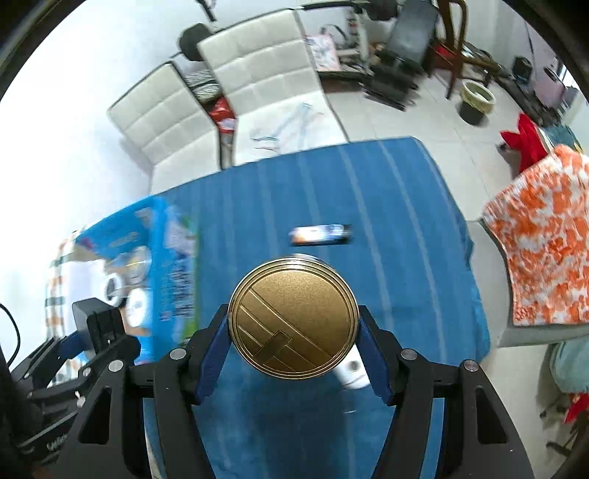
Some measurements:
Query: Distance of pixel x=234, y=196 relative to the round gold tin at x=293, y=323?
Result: 308 mm
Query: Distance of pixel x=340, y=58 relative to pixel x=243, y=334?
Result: 2132 mm
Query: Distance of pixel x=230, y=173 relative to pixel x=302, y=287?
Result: 340 mm
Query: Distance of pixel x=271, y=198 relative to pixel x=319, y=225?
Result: 88 mm
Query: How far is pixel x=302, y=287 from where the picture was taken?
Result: 102 mm
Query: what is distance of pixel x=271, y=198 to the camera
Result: 346 mm
